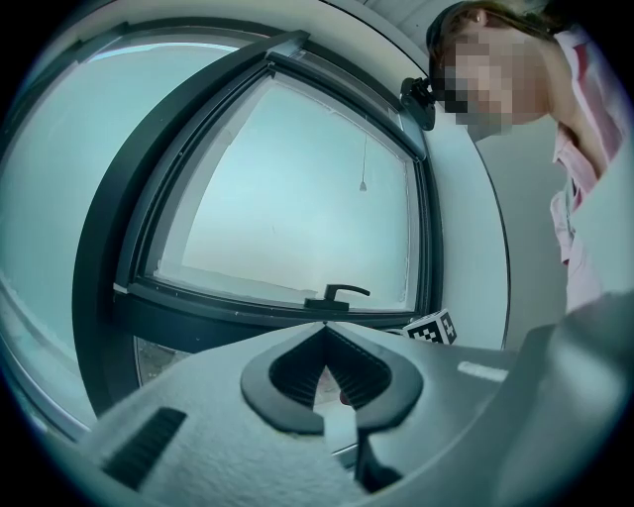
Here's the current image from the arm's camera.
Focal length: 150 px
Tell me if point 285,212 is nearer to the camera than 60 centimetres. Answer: yes
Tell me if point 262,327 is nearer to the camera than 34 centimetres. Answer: yes
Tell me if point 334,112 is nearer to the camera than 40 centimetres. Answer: no
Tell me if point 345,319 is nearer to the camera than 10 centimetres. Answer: no
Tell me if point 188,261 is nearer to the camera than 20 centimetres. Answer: no
